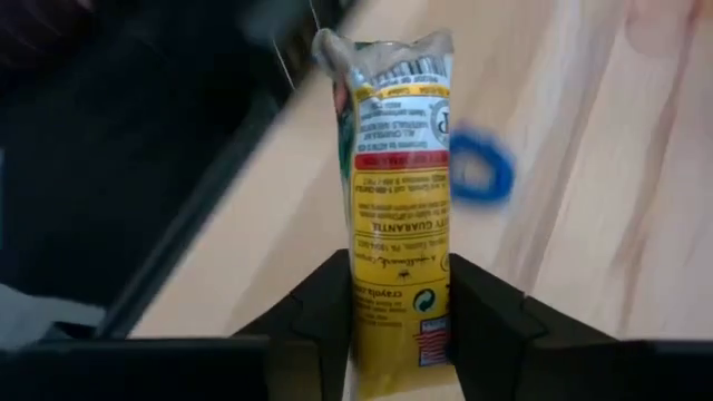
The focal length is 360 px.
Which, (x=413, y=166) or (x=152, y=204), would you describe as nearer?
(x=413, y=166)

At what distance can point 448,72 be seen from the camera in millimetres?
88

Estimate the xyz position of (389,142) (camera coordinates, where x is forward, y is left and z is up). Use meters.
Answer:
(0.082, -0.007, 0.014)

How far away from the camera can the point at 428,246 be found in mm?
83

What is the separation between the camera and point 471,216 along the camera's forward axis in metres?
0.206

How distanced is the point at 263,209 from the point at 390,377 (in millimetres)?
155

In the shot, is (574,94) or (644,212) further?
(574,94)

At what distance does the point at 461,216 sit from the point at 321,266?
13.5 centimetres

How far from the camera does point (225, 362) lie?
0.111 feet

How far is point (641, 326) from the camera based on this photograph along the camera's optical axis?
0.579ft

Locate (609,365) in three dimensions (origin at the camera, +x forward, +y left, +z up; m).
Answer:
(0.040, -0.028, -0.018)

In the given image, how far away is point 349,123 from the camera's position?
0.286 ft

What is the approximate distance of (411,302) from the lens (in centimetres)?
8.3

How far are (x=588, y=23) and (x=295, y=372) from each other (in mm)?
313

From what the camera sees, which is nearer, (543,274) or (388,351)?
(388,351)

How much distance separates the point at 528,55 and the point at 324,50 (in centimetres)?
21.6

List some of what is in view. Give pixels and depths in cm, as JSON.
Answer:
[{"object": "yellow-and-white packet", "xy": [397, 201], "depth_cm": 8.2}]

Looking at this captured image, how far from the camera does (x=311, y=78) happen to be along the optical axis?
25.7 centimetres
